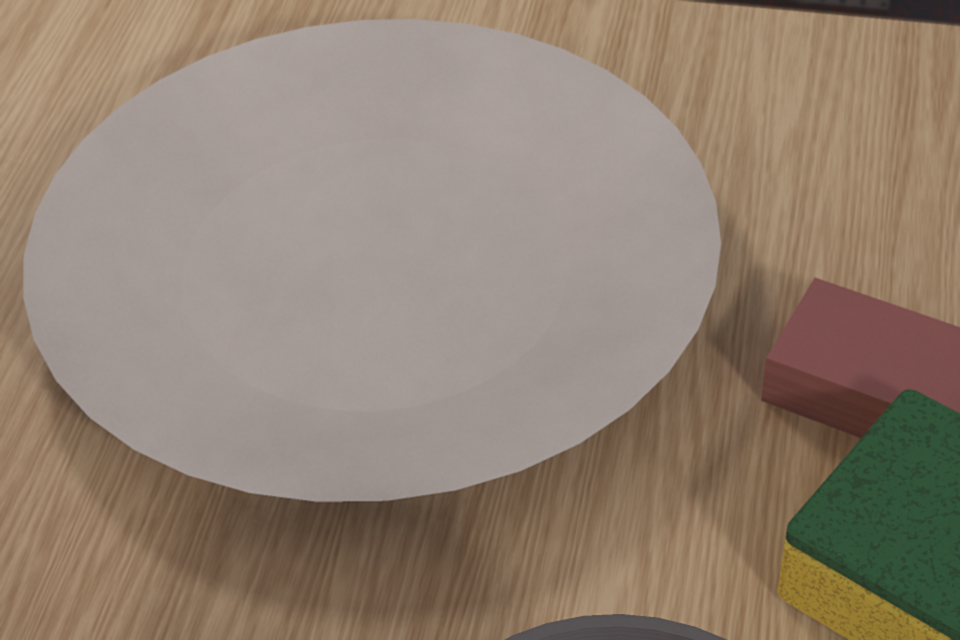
Let me know the depth of the plate at (371, 260).
Answer: I'd say 55.0 centimetres.
What's the distance to point (890, 410) from the camera position?
Answer: The camera is 46.7 centimetres from point (890, 410).
Tell me the distance from the viewpoint to point (373, 385).
Answer: Estimated at 51.4 centimetres.
What's the range from the camera to point (731, 422)?
Answer: Estimated at 50.6 centimetres.
Quick check: how far is the plate at (371, 260) from point (790, 421)?
Answer: Best guess: 13.6 centimetres.
Estimate, in the real 3D scene, the distance from point (731, 422) to point (373, 385).
Answer: Around 10.2 centimetres, point to point.
